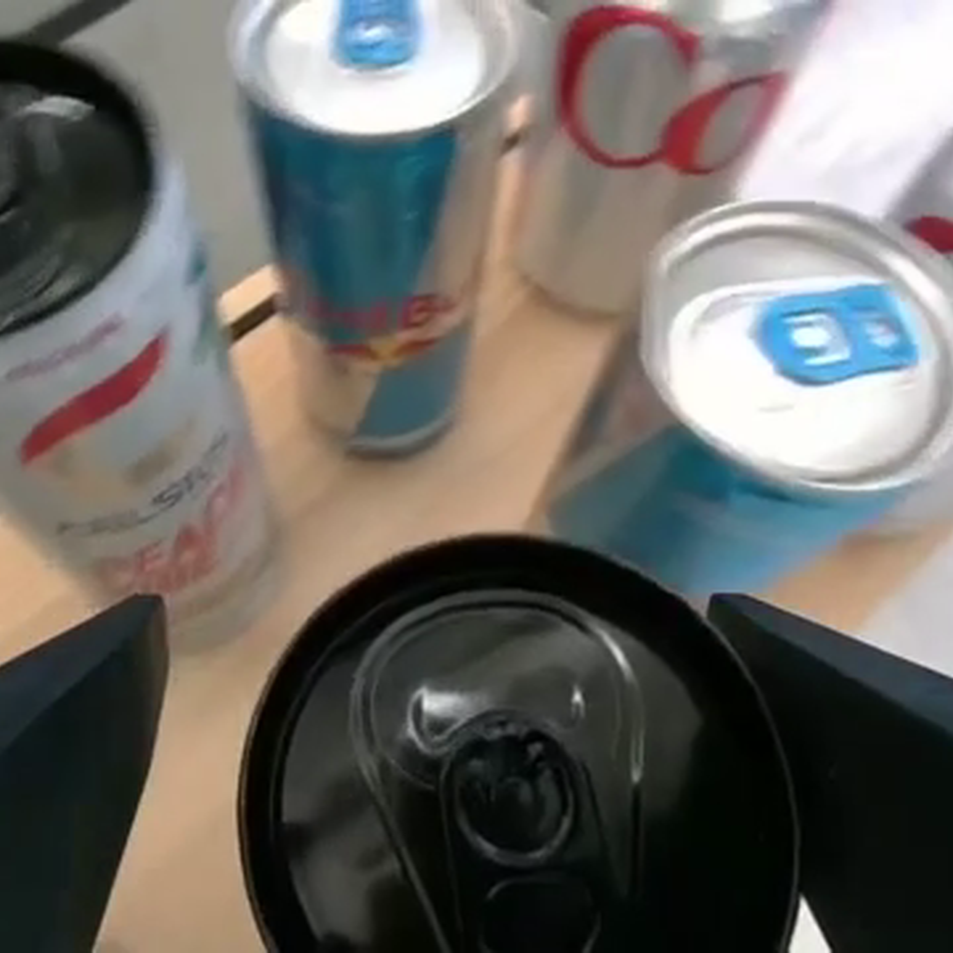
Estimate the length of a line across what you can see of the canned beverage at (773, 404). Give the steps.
Real size ≈ 4.7 cm
Endpoints: (620, 334), (928, 475)
Size in the image = √((928 - 620)² + (475 - 334)²) = 339 px
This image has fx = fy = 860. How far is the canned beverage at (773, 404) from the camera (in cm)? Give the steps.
Distance from the camera = focal length · real size / size in the image = 860 · 4.7 / 339 = 11.9 cm
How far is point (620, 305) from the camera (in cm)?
27.2
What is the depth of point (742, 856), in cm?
8.2
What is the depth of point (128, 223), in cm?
11.4
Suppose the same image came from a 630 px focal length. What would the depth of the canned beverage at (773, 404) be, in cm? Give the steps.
Distance from the camera = focal length · real size / size in the image = 630 · 4.7 / 339 = 8.7 cm
